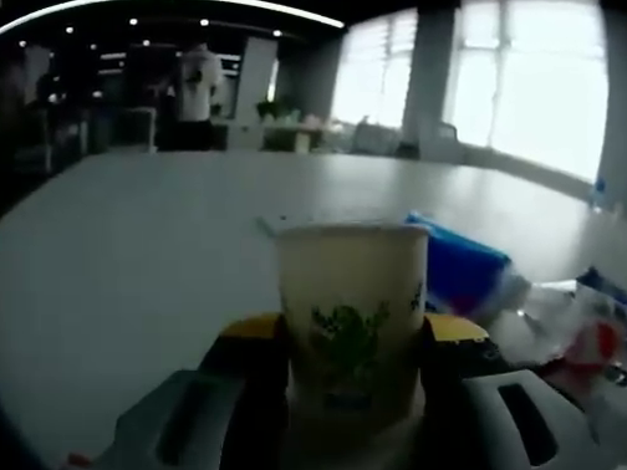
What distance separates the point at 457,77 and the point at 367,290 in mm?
3084

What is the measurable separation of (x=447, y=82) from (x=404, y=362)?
10.205ft

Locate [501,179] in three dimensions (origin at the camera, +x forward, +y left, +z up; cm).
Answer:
(116.1, -102.8, 28.4)

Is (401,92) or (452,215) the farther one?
(401,92)

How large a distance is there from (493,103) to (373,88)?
1.933 metres

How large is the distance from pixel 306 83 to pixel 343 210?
18.317 ft

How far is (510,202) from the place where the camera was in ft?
2.057

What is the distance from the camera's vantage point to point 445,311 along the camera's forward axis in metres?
0.182

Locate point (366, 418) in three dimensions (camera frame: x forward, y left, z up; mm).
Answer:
(87, -18, -76)

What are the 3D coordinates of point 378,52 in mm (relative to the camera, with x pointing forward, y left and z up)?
(3133, -888, 2669)

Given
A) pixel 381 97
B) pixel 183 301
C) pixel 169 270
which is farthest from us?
pixel 381 97

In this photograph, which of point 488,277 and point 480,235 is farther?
point 480,235

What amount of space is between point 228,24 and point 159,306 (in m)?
5.441

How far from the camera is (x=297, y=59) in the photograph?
4.958m

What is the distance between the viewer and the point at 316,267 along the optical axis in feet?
0.300

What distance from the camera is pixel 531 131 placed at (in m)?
1.589

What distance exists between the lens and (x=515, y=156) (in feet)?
5.860

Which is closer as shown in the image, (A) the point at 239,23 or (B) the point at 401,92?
(B) the point at 401,92

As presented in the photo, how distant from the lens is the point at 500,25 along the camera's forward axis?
4.876 ft

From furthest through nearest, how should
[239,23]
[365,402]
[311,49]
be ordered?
[311,49]
[239,23]
[365,402]

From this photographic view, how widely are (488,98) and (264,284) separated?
277.9cm

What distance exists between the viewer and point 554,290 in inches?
5.40

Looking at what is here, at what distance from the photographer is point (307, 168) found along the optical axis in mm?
666
